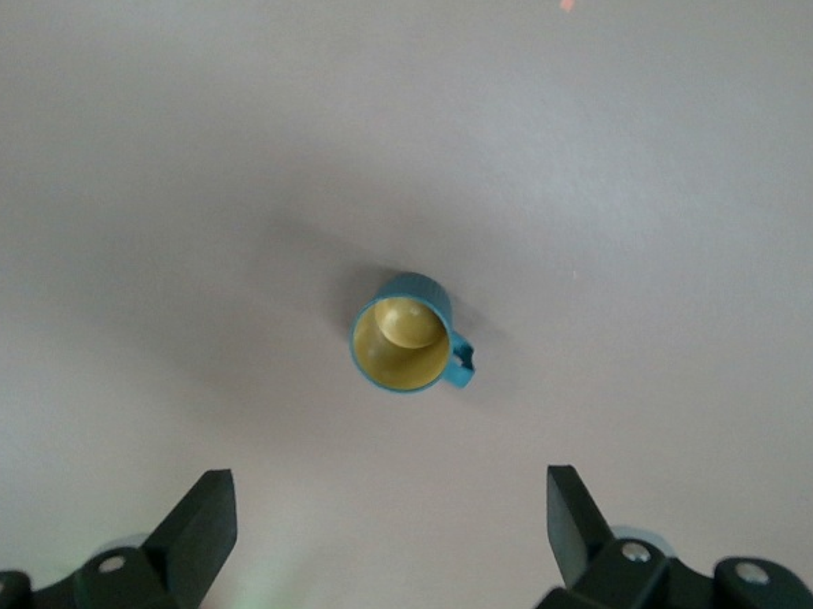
[request] How far is the cup from where the fingertips are (cm)? Round it.
[reply] Estimated at 34 cm.
